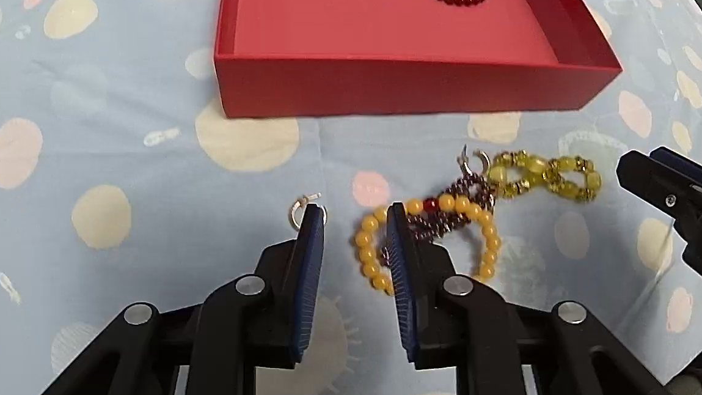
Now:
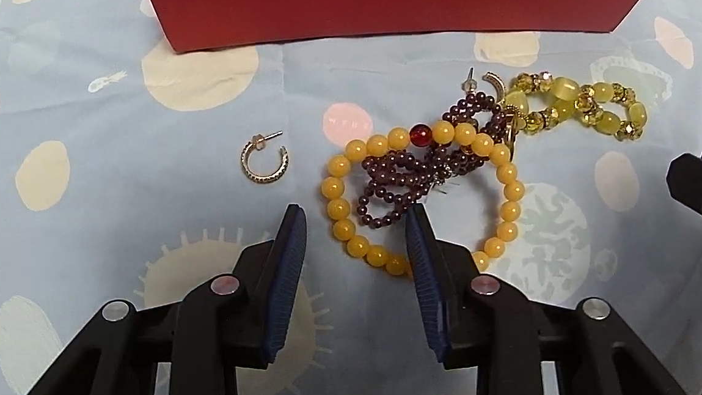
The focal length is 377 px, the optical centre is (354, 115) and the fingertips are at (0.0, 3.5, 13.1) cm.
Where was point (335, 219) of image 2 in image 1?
[365, 262]
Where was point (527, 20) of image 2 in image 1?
[512, 103]
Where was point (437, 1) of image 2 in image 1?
[441, 92]
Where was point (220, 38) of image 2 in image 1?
[268, 111]
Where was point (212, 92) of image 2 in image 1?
[263, 157]
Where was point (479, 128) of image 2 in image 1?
[471, 199]
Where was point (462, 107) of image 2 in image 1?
[460, 184]
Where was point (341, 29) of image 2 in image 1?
[365, 109]
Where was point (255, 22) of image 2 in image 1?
[298, 102]
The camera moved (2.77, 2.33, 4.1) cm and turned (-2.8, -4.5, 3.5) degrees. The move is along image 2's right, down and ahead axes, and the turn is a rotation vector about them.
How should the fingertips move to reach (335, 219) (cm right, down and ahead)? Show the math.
Same point in image 1: (365, 262)
Lens distortion: small
Corrected for the turn = (365, 262) rotated by (2.8, 4.5, -3.5) degrees = (403, 240)
Parallax in x = 403 - 335 = 68 px
Pixels from centre = 403 - 354 = 49 px
Depth = (focal length × move right - pixels from centre × move ahead) / parallax = (377 × 2.77 - 49 × 4.1) / 68 = (1044.29 - 200.9) / 68 = 843.39 / 68 = 12.4 cm
Right of the camera = (x - centre x) × depth / focal length = (335 - 354) × 12.4 / 377 = -0.6 cm
Down from the camera = (y - centre y) × depth / focal length = (219 - 115) × 12.4 / 377 = 3.4 cm
From the fingertips = (right, down, depth) - fingertips = (-0.6, 3.4, 12.4) - (0.0, 3.5, 13.1) = (-0.6, -0.1, -0.7) cm
If I closed now, would that point be between the fingertips? yes
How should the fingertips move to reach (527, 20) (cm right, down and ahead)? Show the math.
Same point in image 1: (512, 103)
Lens distortion: too large to triangulate
Estimated depth ≈ 16.7 cm
Right of the camera ≈ 8.5 cm
Down from the camera ≈ -4.7 cm
From the fingertips = (right, down, depth) - fingertips = (8.5, -4.7, 16.7) - (0.0, 3.5, 13.1) = (8.5, -8.2, 3.6) cm
If I closed now, would that point be between the fingertips? no
